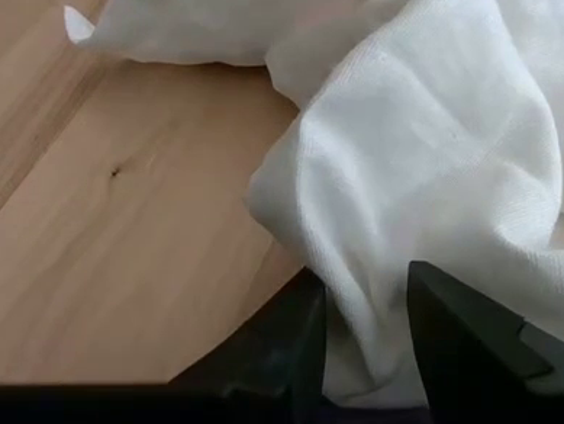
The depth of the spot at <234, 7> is 15.9 centimeters.
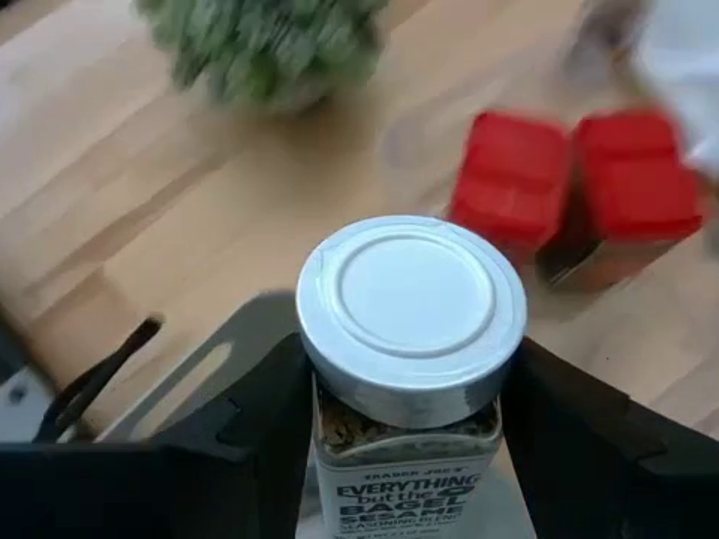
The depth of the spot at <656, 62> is 32.3 centimeters.
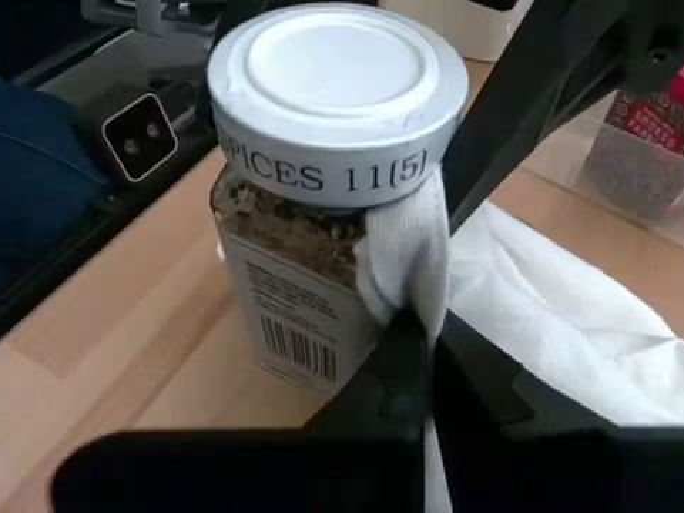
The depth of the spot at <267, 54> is 9.2 centimeters.
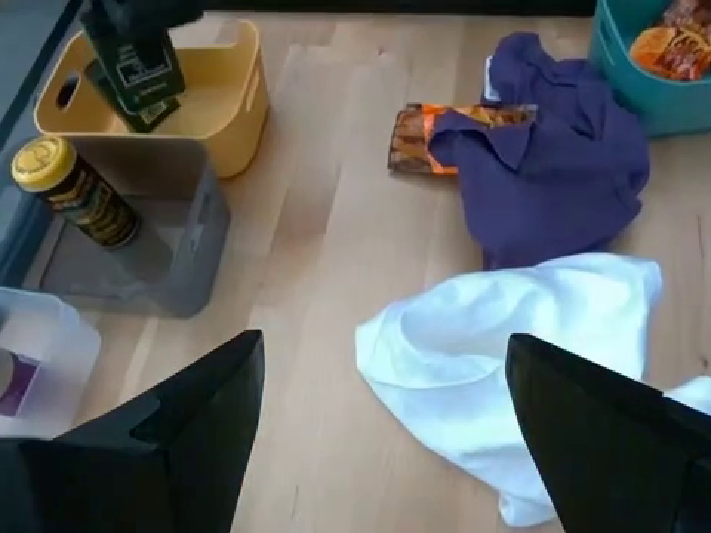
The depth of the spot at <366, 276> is 41.4 centimeters.
